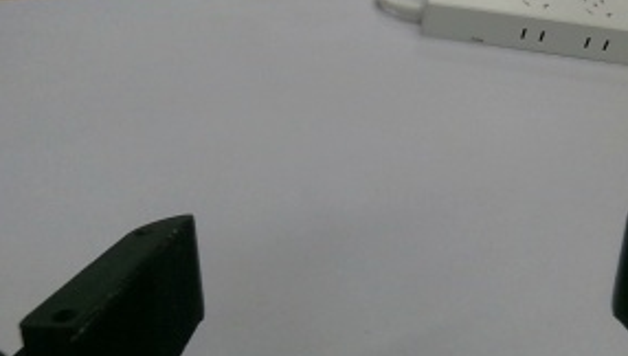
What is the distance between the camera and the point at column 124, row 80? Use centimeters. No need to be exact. 30 centimeters.
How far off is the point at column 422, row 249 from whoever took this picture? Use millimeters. 199 millimeters.
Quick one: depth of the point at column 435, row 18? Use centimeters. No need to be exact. 34 centimeters.
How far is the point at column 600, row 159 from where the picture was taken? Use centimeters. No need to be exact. 24 centimeters.
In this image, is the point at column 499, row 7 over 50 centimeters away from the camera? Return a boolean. False
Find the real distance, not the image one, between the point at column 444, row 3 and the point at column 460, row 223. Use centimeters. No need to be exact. 19 centimeters.
